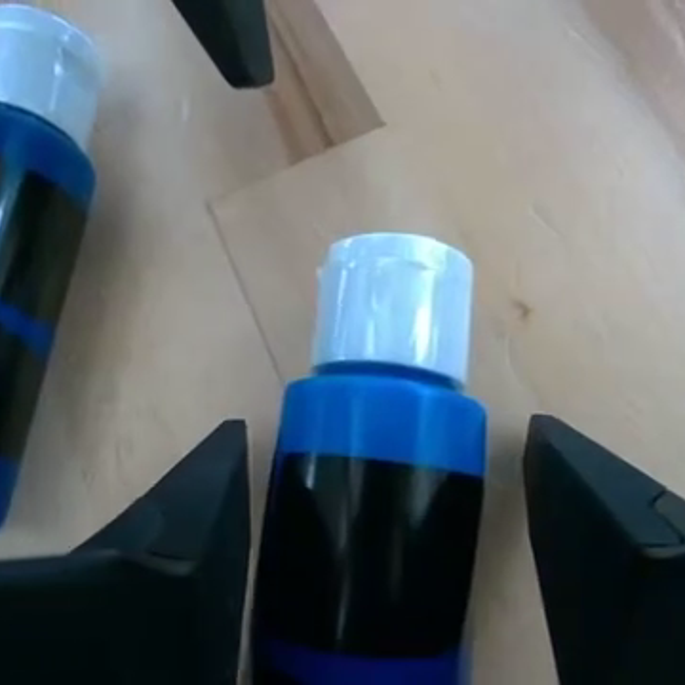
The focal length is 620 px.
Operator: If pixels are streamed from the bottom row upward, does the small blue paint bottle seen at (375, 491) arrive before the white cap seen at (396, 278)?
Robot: yes
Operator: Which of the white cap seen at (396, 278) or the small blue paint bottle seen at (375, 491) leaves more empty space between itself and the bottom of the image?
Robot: the white cap
